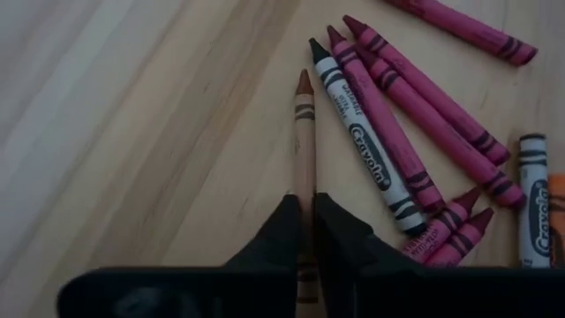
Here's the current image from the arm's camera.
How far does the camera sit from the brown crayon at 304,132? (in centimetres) It's roughly 11.3 centimetres from the lens.
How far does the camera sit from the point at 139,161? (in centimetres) It's roughly 11.1 centimetres from the lens.
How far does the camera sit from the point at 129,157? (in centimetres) It's roughly 11.2 centimetres from the lens.
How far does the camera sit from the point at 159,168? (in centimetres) It's roughly 11.1 centimetres from the lens.
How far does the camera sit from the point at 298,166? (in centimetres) It's roughly 11.0 centimetres from the lens.
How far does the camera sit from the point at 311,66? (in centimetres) It's roughly 12.4 centimetres from the lens.
